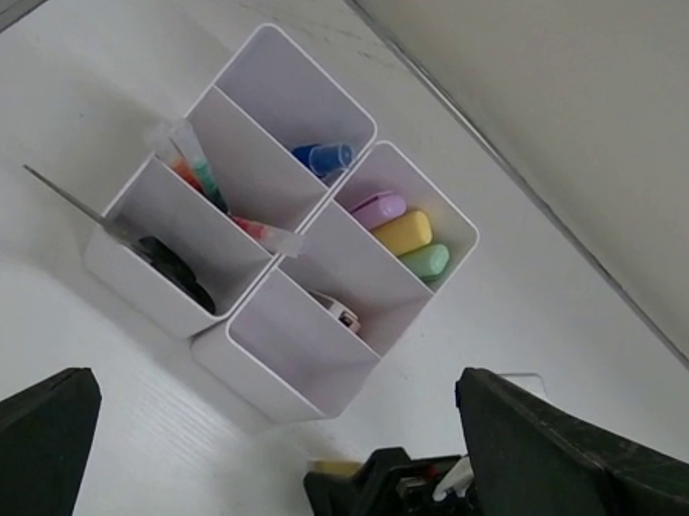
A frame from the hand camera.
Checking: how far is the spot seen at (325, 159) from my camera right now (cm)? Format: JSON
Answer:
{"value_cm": 38.8}
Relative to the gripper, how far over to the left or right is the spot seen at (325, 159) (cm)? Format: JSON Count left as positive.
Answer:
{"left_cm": -2.2}
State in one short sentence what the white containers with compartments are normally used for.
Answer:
They are used to store small items and keep them separated.
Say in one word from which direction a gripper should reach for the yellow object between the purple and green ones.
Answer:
Above
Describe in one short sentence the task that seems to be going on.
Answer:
Small items seem to be being put into or taken out of white divided organizers.
